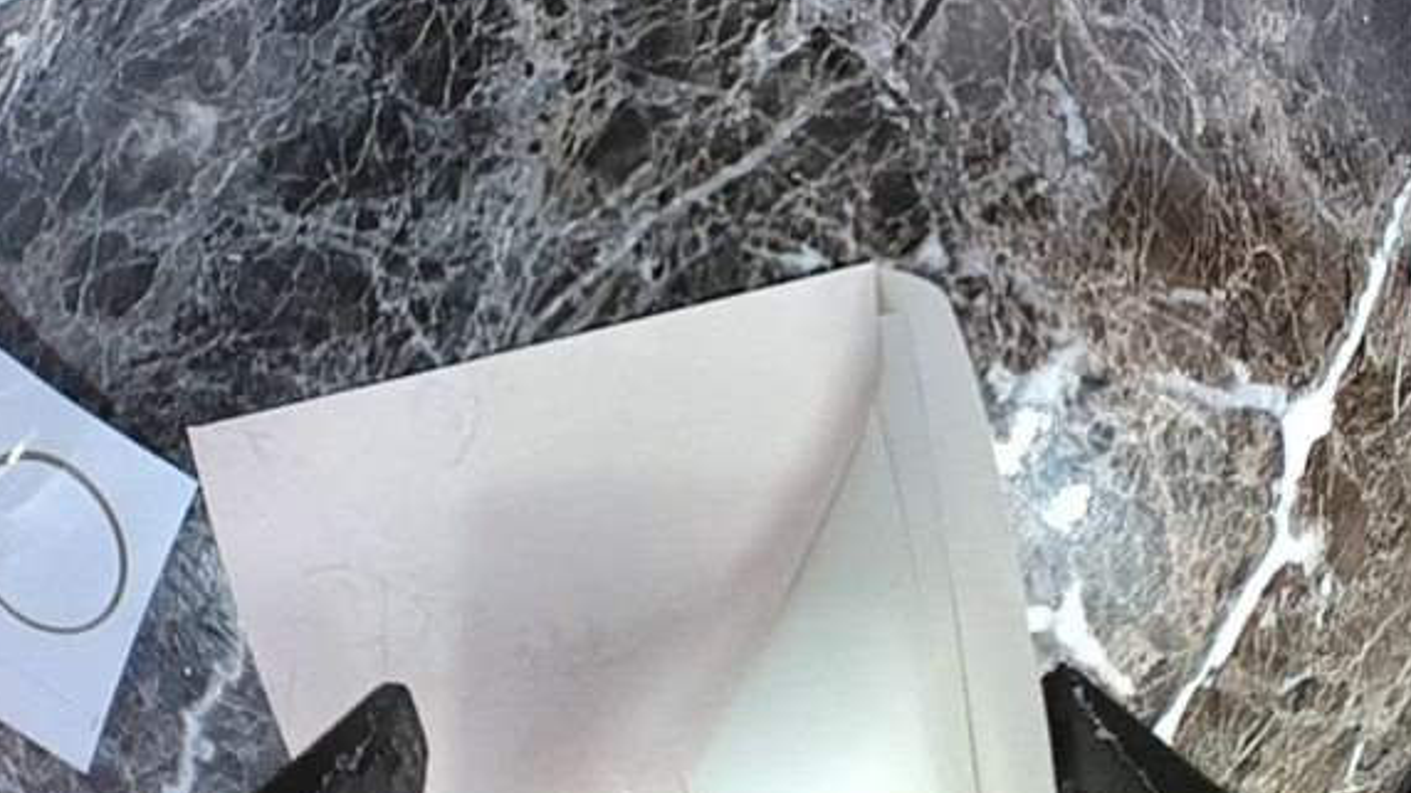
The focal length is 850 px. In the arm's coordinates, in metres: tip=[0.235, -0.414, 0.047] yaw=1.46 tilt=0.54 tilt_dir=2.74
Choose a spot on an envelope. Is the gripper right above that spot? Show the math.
Envelope: pixel (678, 566)
Spot straight below the gripper: (697, 651)
Gap right in the picture: about -0.003 m
Gap up in the picture: about 0.014 m
Picture right, in the arm's axes = (cos(yaw), sin(yaw)) = (cos(1.46), sin(1.46)) = (0.111, 0.994)
Picture up, in the arm's axes = (-sin(yaw), cos(yaw)) = (-0.994, 0.111)
Move = gap right * picture right + gap up * picture up = -0.003 * (0.111, 0.994) + 0.014 * (-0.994, 0.111) = (-0.014, -0.001) m
Target = tip + move = (0.235, -0.414) + (-0.014, -0.001) = (0.221, -0.415) m
Length of the move = sqrt((-0.014)^2 + (-0.001)^2) = 0.014 m
Lined up (within 0.02 m)? 0.014 < 0.02, so yes
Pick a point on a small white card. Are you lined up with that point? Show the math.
Small white card: pixel (53, 559)
Spot straight below the gripper: (697, 651)
Gap right in the picture: about -0.109 m
Gap up in the picture: about 0.011 m
Picture right, in the arm's axes = (cos(yaw), sin(yaw)) = (cos(1.46), sin(1.46)) = (0.111, 0.994)
Picture up, in the arm's axes = (-sin(yaw), cos(yaw)) = (-0.994, 0.111)
Move = gap right * picture right + gap up * picture up = -0.109 * (0.111, 0.994) + 0.011 * (-0.994, 0.111) = (-0.023, -0.107) m
Target = tip + move = (0.235, -0.414) + (-0.023, -0.107) = (0.212, -0.521) m
Length of the move = sqrt((-0.023)^2 + (-0.107)^2) = 0.109 m
Lined up (within 0.02 m)? 0.109 >= 0.02, so no
